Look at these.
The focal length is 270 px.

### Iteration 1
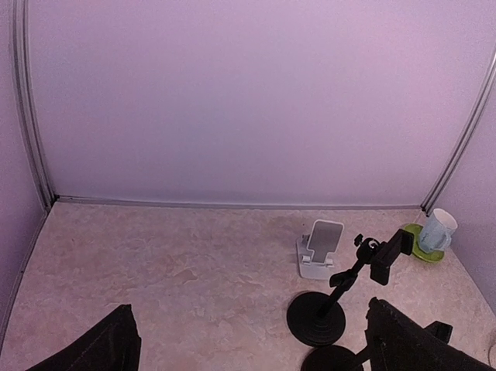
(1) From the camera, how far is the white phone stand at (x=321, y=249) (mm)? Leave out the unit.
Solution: 524

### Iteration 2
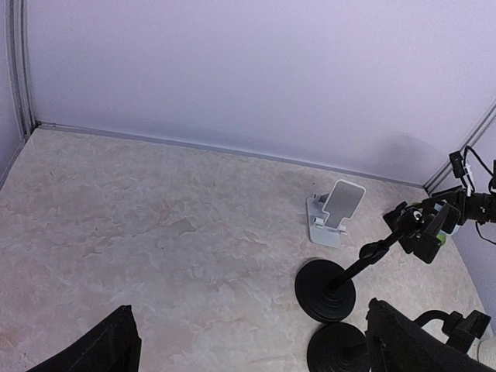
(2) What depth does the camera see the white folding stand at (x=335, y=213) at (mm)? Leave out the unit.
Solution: 474

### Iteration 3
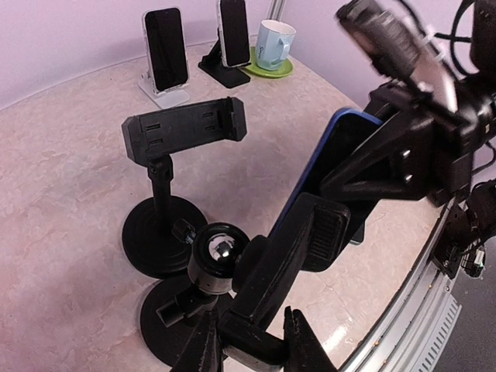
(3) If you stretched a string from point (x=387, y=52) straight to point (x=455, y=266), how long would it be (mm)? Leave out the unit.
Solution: 466

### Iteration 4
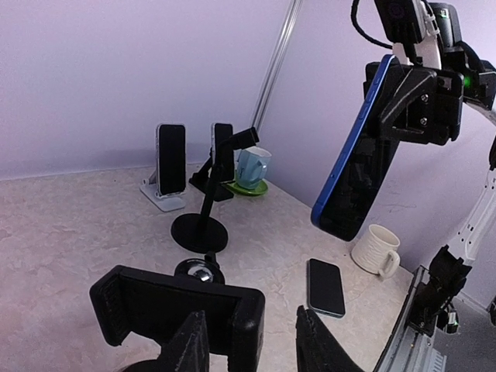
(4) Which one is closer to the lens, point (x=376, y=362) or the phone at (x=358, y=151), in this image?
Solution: phone at (x=358, y=151)
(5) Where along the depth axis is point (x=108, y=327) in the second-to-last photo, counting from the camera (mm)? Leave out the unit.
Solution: 253
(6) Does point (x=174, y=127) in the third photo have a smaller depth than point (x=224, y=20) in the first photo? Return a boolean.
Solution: true
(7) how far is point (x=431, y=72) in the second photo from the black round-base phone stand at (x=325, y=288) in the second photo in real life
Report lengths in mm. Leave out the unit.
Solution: 540
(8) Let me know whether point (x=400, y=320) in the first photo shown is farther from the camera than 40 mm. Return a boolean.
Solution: true
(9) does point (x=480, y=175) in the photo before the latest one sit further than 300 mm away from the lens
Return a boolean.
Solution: true
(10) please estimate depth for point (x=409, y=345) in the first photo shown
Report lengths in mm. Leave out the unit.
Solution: 62
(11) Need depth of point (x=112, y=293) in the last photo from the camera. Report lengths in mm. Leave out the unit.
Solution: 97
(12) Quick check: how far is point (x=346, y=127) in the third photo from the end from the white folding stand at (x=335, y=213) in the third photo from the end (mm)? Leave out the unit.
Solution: 243
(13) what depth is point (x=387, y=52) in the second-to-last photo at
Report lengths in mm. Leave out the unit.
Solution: 125
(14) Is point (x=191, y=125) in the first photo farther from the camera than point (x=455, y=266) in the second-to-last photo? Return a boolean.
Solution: true
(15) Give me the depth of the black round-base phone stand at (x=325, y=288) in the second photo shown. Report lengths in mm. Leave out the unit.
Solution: 403
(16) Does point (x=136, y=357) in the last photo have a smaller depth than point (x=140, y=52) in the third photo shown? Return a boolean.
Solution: true
